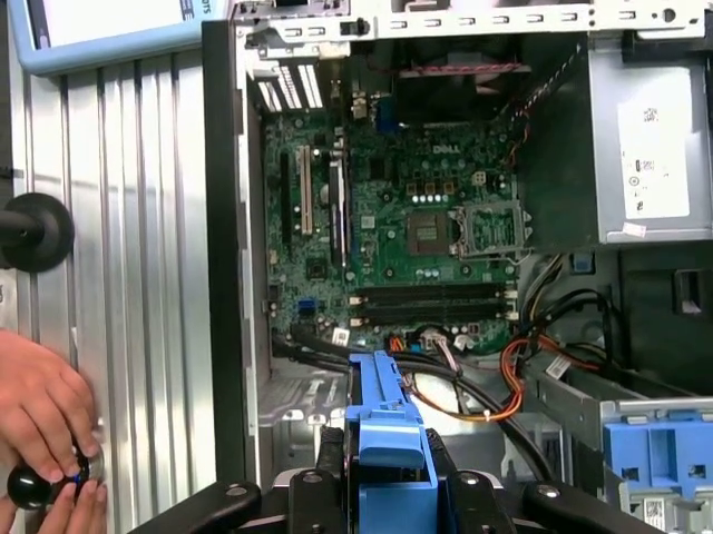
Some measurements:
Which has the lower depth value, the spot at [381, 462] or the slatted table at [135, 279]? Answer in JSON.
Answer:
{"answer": "spot at [381, 462]"}
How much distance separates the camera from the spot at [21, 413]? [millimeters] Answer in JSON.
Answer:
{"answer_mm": 390}
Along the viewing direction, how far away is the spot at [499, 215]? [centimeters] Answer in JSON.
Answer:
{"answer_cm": 43.3}
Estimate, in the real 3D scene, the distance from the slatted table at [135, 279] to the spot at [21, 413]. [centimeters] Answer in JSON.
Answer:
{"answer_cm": 15.3}
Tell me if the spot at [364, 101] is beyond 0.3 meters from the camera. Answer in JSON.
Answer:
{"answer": true}
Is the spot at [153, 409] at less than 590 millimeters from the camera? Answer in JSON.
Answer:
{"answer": true}
